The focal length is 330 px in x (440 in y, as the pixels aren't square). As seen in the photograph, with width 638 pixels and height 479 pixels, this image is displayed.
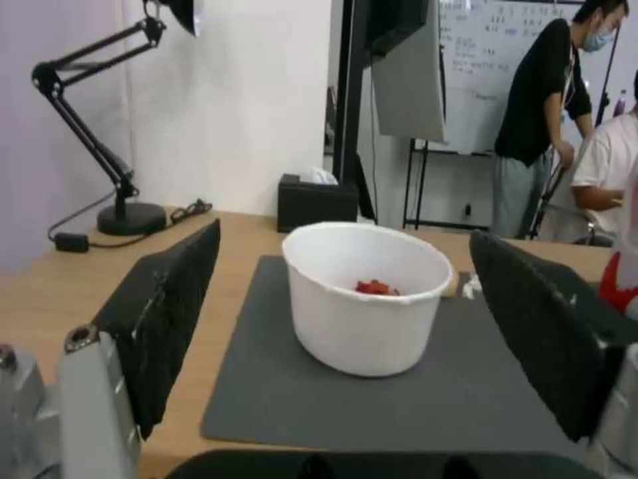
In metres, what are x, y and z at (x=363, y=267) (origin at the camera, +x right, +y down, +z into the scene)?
(0.075, 0.034, 0.547)

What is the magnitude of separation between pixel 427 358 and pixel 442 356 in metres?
0.023

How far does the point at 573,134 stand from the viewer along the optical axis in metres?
2.884

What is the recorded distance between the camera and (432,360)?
42.6 cm

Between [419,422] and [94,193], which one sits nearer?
[419,422]

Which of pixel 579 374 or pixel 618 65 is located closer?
pixel 579 374

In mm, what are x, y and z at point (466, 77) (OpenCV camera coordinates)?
(1240, -1027, 2704)

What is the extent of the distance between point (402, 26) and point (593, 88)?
2.944 meters

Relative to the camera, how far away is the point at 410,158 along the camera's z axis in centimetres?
282.8

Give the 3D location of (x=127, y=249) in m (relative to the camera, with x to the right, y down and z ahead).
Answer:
(-0.386, 0.014, 0.643)

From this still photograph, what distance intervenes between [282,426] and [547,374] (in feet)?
0.922

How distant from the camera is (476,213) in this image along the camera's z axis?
10.151 feet

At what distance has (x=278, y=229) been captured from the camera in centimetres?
80.2

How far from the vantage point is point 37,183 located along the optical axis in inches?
34.53

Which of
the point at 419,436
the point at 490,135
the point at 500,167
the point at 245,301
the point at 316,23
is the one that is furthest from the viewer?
the point at 490,135

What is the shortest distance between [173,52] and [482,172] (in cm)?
288.9

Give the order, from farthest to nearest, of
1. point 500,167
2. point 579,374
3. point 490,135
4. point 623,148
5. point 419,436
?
point 490,135 → point 500,167 → point 623,148 → point 419,436 → point 579,374

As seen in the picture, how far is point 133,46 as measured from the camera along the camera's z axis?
0.811 m

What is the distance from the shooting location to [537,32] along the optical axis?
261.6cm

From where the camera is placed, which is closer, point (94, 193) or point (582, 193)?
point (94, 193)

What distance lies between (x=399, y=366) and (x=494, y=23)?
295.5 centimetres

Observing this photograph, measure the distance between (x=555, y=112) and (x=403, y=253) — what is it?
7.049 feet

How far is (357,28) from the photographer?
0.935 meters
